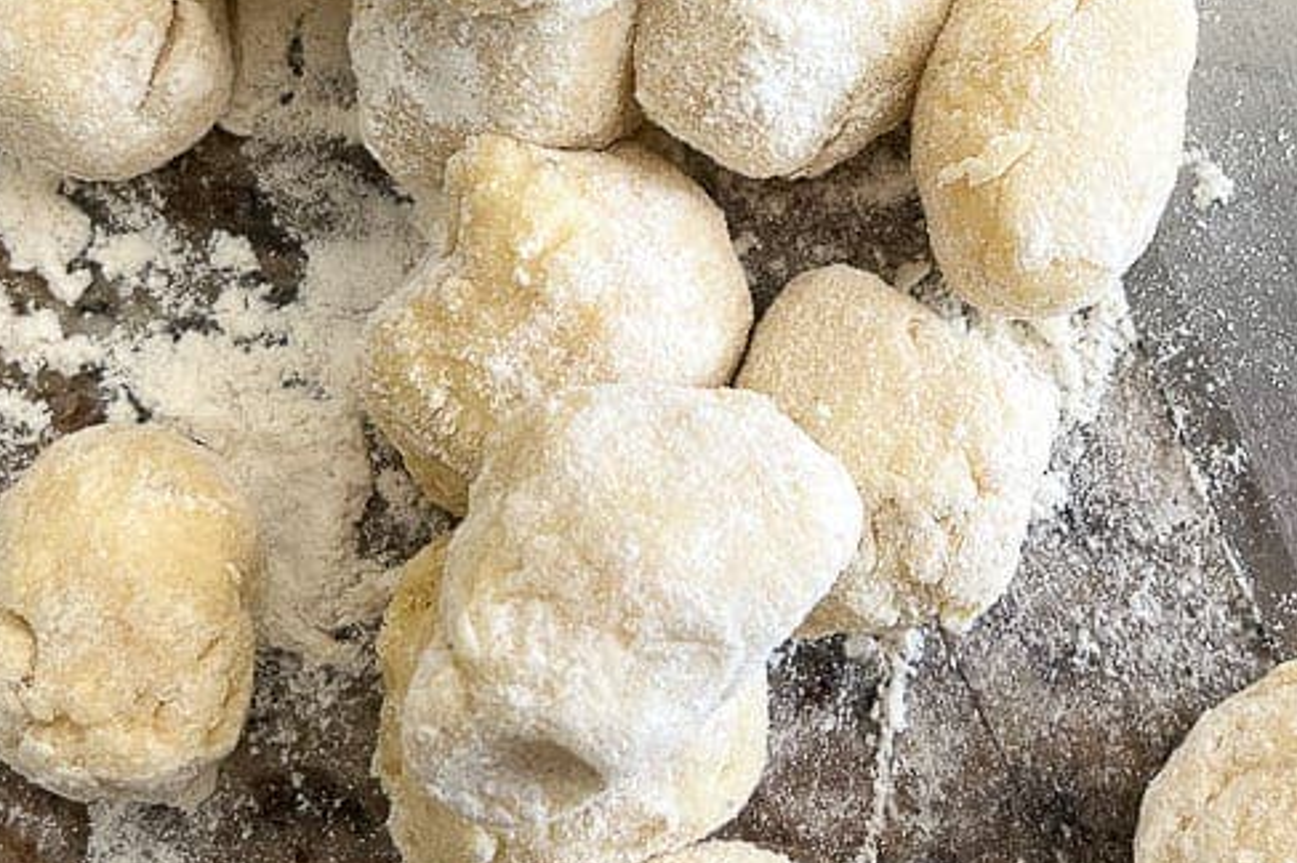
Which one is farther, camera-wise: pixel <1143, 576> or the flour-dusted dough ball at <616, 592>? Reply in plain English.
Out of pixel <1143, 576> and the flour-dusted dough ball at <616, 592>, the one further from the camera is pixel <1143, 576>.
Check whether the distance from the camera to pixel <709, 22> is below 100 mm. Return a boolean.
False
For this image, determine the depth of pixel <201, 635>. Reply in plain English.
The distance between the lens and pixel <201, 635> is 274 mm.
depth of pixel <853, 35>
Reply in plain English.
Pixel <853, 35> lies at roughly 276 mm from the camera.
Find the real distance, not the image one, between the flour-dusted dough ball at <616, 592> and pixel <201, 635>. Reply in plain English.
The distance separating the flour-dusted dough ball at <616, 592> and pixel <201, 635> is roughly 44 mm.
